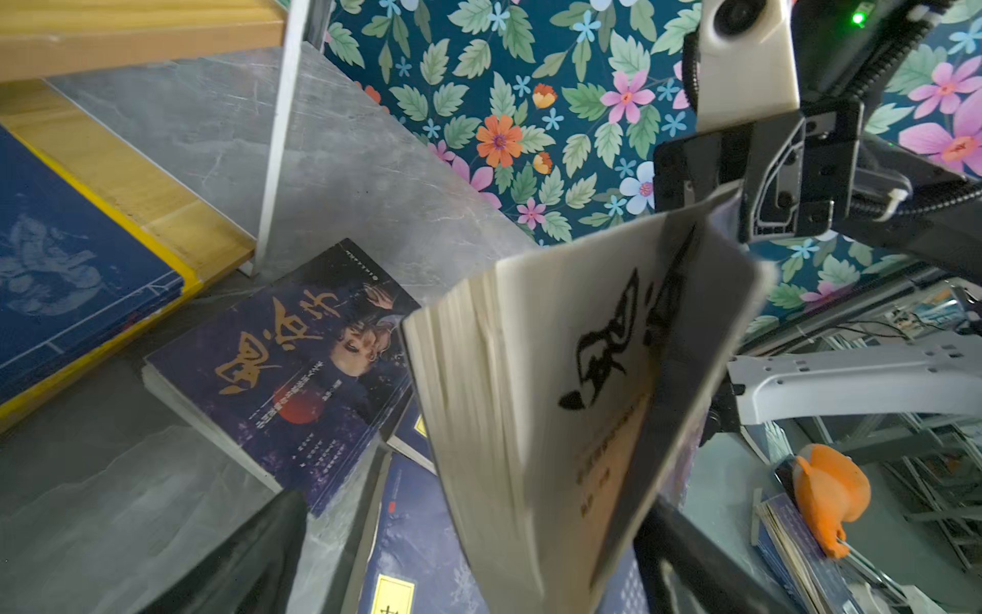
- Gripper yanks the navy book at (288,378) sideways, camera view: which way does it go, left or right?
- Right.
- On which side should I place a label so it stays clear of the navy book, right or left?
- Right.
